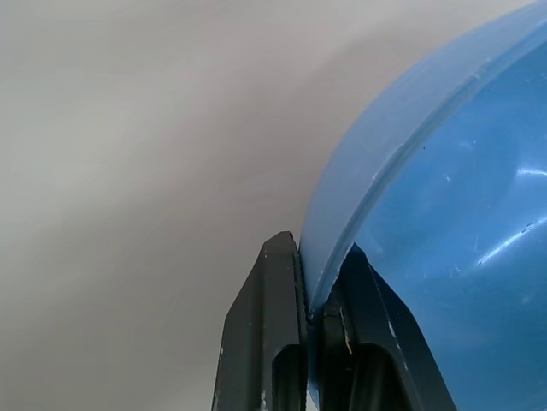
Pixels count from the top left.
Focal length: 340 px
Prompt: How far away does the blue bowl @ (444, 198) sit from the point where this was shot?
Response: 12.2 centimeters

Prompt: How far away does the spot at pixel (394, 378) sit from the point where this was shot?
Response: 5.6 centimeters

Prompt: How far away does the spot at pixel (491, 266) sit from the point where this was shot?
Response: 13.6 centimeters

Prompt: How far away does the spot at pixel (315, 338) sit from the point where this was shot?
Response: 6.6 centimeters

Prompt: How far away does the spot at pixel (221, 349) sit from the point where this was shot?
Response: 6.0 centimeters

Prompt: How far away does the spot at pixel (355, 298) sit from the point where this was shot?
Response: 6.5 centimeters

